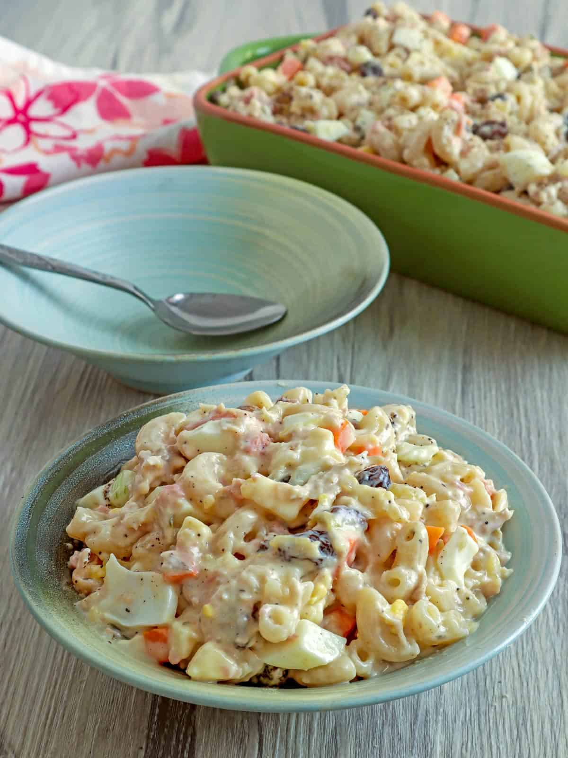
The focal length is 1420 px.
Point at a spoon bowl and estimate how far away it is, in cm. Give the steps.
Position in the image: (217, 313)
Edge pixels: (154, 311), (286, 313)
Size in the image = √((286 − 154)² + (313 − 311)²) = 132 px
Real size ≈ 6.5 cm
Depth = focal length × real size / size in the image = 1420 × 6.5 / 132 = 69.9 cm
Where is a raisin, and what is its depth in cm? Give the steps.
Position in the image: (314, 537)
Edge pixels: (279, 551), (330, 541)
Size in the image = √((330 − 279)² + (551 − 541)²) = 52 px
Real size ≈ 1.8 cm
Depth = focal length × real size / size in the image = 1420 × 1.8 / 52 = 49.2 cm
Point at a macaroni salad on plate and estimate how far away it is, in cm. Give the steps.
Position in the image: (288, 543)
Edge pixels: (73, 555), (500, 534)
Size in the image = √((500 − 73)² + (555 − 534)²) = 428 px
Real size ≈ 14.8 cm
Depth = focal length × real size / size in the image = 1420 × 14.8 / 428 = 49.1 cm
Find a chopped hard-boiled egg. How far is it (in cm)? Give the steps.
Position in the image: (134, 597)
Edge pixels: (94, 593), (176, 606)
Size in the image = √((176 − 94)² + (606 − 593)²) = 83 px
Real size ≈ 2.8 cm
Depth = focal length × real size / size in the image = 1420 × 2.8 / 83 = 47.9 cm
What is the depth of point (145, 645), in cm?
47.5
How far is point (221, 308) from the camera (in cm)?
69.9
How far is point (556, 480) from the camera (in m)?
0.623
